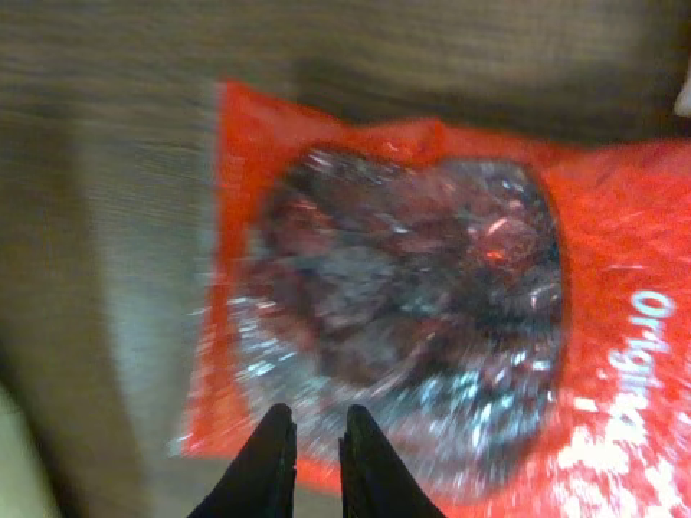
Q: Has the spot at pixel column 78, row 202 got more than 230 mm of space between it and the camera? Reply YES or NO.
A: NO
Q: What is the Euclidean distance between the spot at pixel column 615, row 133 and the spot at pixel column 285, row 48? Answer in a sentence.
A: distance from the spot at pixel column 615, row 133 to the spot at pixel column 285, row 48 is roughly 95 mm
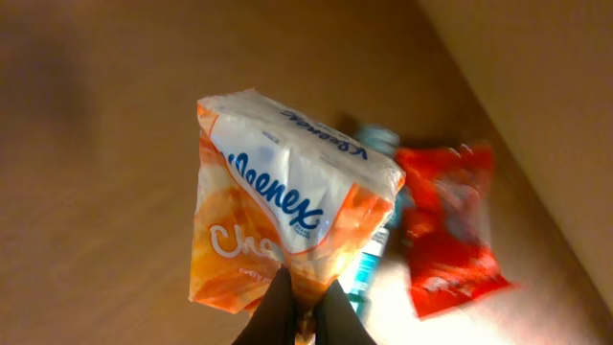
Q: Has the spot at pixel column 44, row 102 got more than 90 mm of space between it and the camera? Reply YES or NO.
A: YES
Q: What is the Euclidean distance between the spot at pixel column 550, row 313 and the spot at pixel column 44, row 102? Answer in a sentence.
A: distance from the spot at pixel column 550, row 313 to the spot at pixel column 44, row 102 is roughly 548 mm
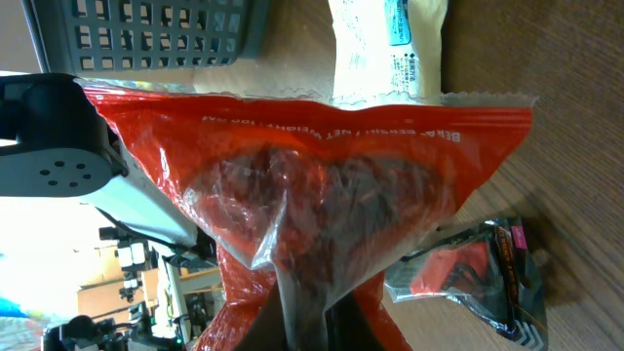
Q: Has the spot at pixel column 550, row 166 got more than 300 mm of space between it and the camera? Reply YES or NO.
A: NO
Q: What is the Euclidean distance between the spot at pixel column 515, row 51 and the spot at pixel column 550, row 166? Answer in a sentence.
A: distance from the spot at pixel column 515, row 51 to the spot at pixel column 550, row 166 is roughly 76 mm
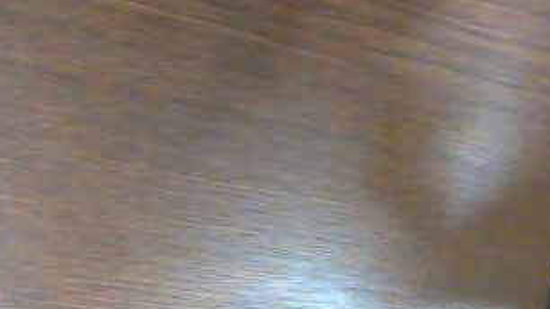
Q: Has the spot at pixel column 437, row 194 got more than 140 mm of space between it and the camera? Reply YES or NO.
A: YES
Q: What is the Euclidean distance between the spot at pixel column 175, row 308 and the spot at pixel column 484, row 81? Answer in a sentence.
A: distance from the spot at pixel column 175, row 308 to the spot at pixel column 484, row 81 is roughly 145 mm
